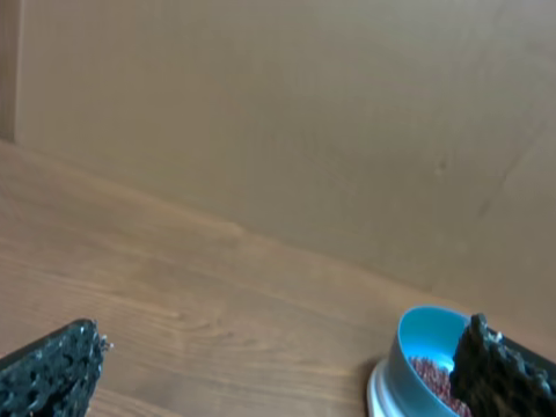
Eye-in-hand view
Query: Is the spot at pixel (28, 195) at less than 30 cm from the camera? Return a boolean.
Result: False
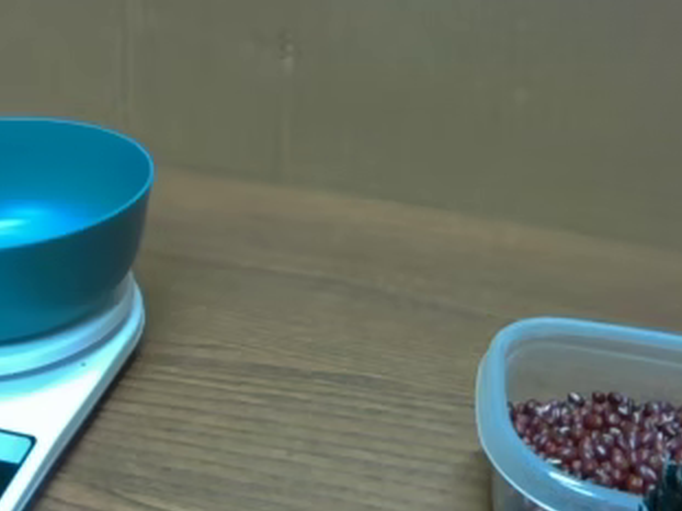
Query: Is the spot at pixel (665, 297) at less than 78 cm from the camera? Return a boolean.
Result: True
